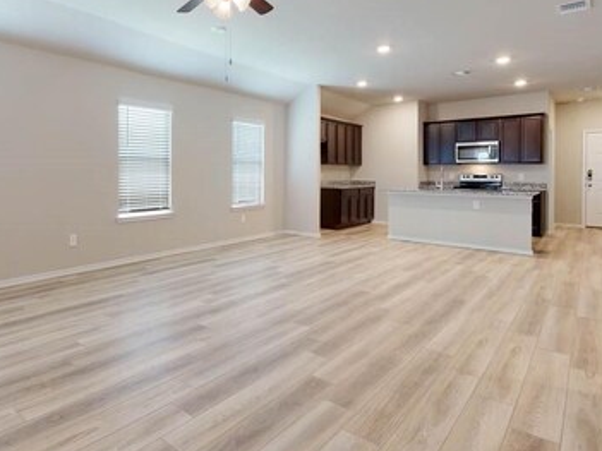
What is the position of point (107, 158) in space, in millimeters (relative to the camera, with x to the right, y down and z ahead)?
(-2406, -826, 4852)

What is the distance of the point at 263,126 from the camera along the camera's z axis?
7574 mm

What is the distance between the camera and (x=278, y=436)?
6.48 ft

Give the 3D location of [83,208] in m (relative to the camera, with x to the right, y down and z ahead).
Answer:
(-2.59, -0.20, 4.63)

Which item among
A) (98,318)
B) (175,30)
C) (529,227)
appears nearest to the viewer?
(98,318)

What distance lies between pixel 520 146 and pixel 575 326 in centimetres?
603

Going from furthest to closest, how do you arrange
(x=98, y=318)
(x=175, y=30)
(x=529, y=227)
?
1. (x=529, y=227)
2. (x=175, y=30)
3. (x=98, y=318)

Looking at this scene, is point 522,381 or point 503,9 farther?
point 503,9

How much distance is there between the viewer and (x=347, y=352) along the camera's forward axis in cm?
295

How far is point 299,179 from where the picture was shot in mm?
8021

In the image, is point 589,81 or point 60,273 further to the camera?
point 589,81

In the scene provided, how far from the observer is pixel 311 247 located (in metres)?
6.82

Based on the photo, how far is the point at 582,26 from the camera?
5.15 meters

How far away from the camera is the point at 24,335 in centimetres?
277

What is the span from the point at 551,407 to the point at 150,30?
4.53m

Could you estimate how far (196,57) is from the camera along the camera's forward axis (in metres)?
5.25

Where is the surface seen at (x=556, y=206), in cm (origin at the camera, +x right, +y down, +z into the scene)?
(514, -45, 1034)

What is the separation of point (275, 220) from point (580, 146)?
257 inches

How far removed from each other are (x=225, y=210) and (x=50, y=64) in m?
3.44

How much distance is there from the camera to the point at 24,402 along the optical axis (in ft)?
6.50

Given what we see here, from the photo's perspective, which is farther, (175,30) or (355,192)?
(355,192)

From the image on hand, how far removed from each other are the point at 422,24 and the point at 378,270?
2753mm

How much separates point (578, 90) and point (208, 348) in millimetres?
8689
